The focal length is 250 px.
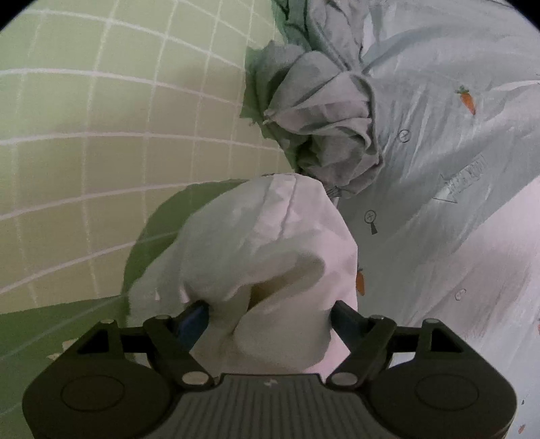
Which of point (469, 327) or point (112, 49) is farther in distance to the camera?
point (469, 327)

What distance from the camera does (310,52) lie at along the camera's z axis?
208 millimetres

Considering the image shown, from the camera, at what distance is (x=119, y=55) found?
0.098m

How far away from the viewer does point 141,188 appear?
0.146 metres

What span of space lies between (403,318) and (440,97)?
1.629ft

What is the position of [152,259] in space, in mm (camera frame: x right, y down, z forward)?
(-82, 13, 168)

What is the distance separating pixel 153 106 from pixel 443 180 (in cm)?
50.5

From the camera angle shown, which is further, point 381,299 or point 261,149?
point 381,299

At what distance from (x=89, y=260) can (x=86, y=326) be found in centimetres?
4.4

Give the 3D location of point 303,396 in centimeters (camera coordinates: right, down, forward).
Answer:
(0.9, 3.8, 5.3)

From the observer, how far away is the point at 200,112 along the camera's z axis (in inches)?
6.72

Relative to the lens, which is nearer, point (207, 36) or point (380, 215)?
point (207, 36)

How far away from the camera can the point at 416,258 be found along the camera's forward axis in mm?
456

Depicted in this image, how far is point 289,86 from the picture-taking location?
0.751 ft

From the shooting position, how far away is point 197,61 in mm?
149

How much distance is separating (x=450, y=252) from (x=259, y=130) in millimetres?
435

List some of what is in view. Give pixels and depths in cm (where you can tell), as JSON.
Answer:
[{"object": "crumpled grey garment", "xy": [323, 111], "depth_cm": 25.6}, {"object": "white garment", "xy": [266, 250]}, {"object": "green checked mat", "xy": [101, 134], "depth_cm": 11.0}]

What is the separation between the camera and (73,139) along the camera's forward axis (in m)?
0.095
